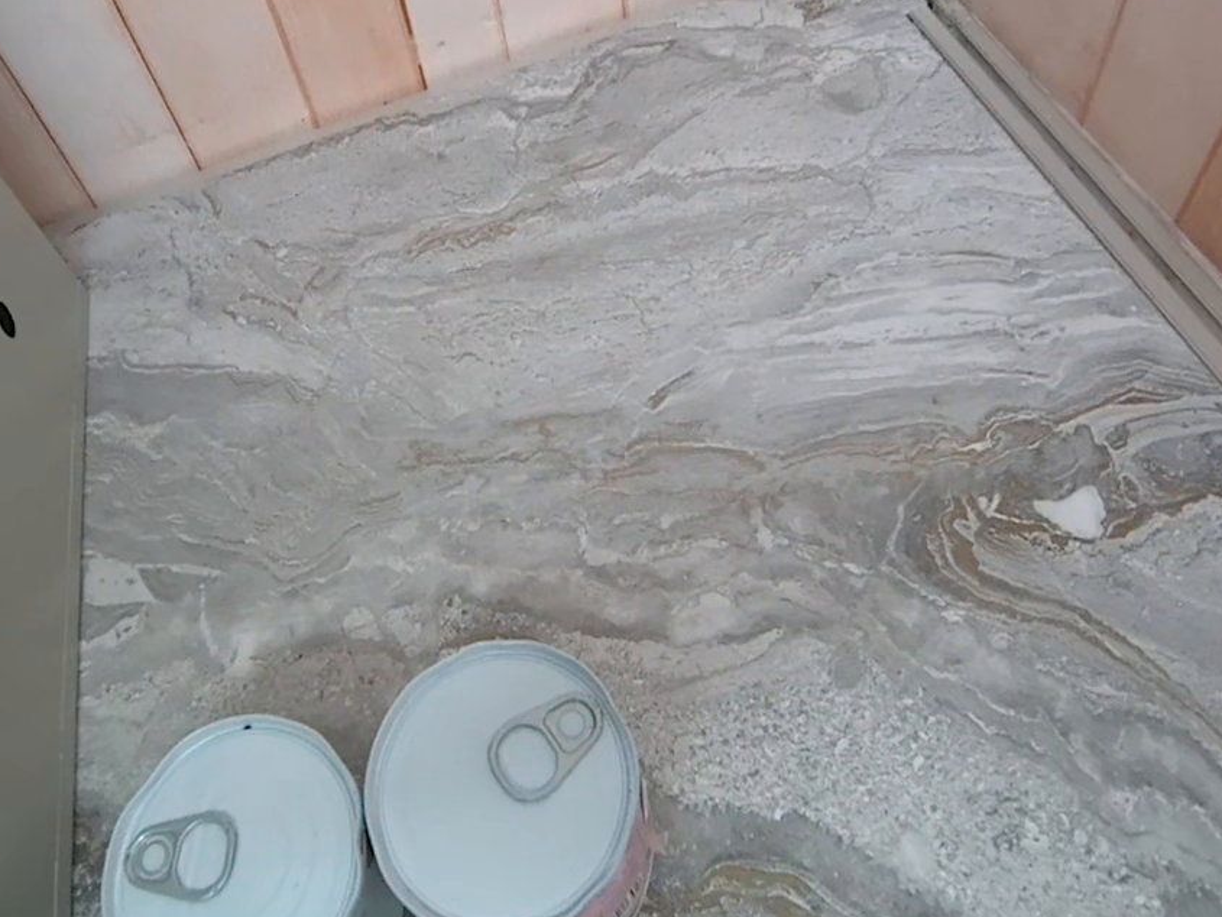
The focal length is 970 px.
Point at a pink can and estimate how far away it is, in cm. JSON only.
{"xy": [502, 780], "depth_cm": 26.1}
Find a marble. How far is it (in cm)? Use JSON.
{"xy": [665, 365], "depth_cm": 39.8}
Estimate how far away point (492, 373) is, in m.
0.413
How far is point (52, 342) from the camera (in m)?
0.439
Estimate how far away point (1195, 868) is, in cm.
27.1
